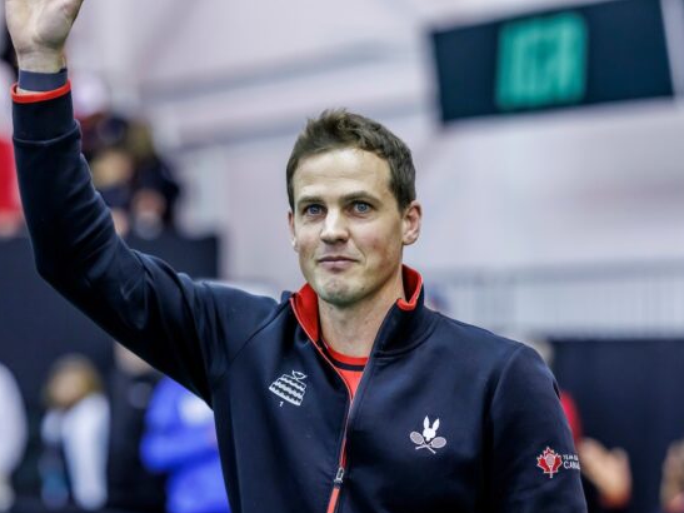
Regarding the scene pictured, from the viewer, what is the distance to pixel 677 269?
11.7 metres

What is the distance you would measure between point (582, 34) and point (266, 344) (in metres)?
8.45

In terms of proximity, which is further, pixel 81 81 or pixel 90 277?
pixel 81 81

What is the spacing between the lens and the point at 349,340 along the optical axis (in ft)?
10.2

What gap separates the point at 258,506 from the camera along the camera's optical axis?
3.06 meters

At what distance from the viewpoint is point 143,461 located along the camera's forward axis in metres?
9.98

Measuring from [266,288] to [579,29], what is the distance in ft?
12.3

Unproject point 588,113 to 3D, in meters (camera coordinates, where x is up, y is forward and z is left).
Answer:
(0.95, 11.50, -1.63)

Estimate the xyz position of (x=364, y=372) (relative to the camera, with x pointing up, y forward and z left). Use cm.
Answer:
(-20, 304, -4)

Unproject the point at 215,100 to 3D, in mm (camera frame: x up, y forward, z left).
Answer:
(1538, 17144, 1248)

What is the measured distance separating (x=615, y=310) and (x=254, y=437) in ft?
30.6

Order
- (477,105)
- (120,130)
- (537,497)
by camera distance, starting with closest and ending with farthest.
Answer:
(537,497)
(477,105)
(120,130)

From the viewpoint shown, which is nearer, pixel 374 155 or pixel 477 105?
pixel 374 155

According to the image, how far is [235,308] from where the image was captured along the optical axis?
10.6 ft

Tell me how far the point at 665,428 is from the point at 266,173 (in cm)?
645

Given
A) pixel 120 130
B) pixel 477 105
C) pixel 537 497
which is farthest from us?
pixel 120 130

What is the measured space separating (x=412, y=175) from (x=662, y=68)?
26.6ft

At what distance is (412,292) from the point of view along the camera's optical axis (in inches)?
124

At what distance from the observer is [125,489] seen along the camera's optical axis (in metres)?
10.0

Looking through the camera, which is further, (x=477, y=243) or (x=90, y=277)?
(x=477, y=243)

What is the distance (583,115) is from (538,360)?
935cm

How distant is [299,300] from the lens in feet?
10.4

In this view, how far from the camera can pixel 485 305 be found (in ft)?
43.5
